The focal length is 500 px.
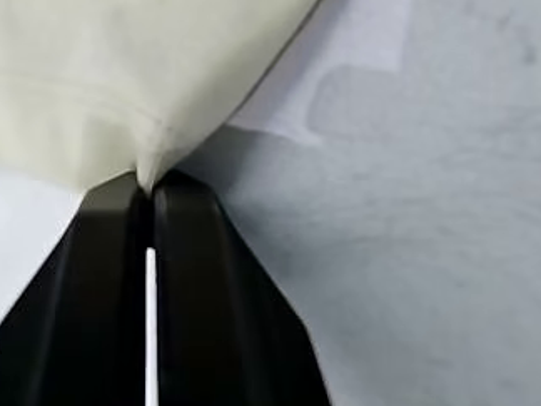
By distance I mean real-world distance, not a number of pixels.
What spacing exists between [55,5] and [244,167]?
0.051 meters

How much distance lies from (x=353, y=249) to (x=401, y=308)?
1.1cm

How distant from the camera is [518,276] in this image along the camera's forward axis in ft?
0.243

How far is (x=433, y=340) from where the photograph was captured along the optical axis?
0.261ft

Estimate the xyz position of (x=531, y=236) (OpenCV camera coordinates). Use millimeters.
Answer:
(33, 4, 73)

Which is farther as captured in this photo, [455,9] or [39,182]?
[39,182]

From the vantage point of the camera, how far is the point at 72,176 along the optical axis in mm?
94

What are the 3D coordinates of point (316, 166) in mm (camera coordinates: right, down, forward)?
(7, -6, 83)

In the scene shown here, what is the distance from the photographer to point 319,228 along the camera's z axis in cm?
8.4

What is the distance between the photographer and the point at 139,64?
8.6 cm

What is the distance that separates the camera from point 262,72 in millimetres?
83

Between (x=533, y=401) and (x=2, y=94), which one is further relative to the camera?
(x=2, y=94)

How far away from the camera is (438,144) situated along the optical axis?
0.076 metres

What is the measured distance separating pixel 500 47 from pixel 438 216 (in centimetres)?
2.4

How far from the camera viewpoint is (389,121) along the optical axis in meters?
0.078

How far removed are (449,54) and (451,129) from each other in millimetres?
10

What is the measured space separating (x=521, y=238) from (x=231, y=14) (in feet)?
0.173

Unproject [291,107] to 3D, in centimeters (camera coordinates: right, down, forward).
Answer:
(0.3, -1.6, 8.3)

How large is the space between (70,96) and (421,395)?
7.9 cm

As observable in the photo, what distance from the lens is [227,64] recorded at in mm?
82
